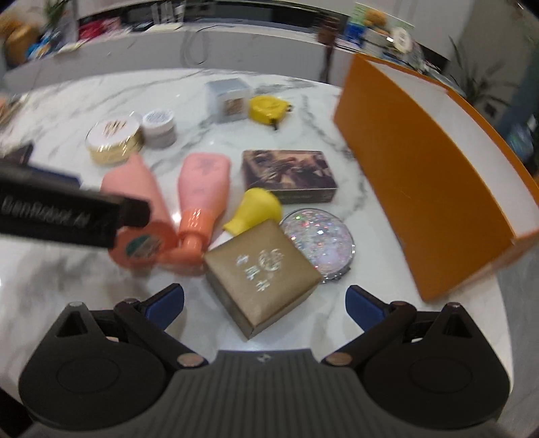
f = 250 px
[request] The picture tin at (290, 175) length?
[reply] 8.9 cm
